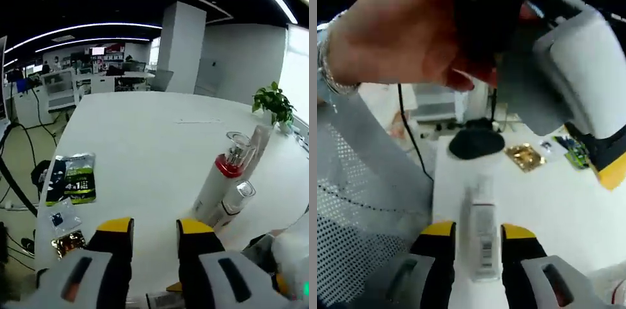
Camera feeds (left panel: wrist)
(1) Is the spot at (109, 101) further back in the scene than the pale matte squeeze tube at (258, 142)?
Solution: yes
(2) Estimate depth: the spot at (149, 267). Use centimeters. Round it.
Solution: 16 cm
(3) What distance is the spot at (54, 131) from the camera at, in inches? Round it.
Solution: 73 in
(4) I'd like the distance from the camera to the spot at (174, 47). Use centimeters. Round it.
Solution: 222 cm
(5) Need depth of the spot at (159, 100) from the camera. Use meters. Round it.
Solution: 0.85 m
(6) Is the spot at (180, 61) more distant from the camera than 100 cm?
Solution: yes
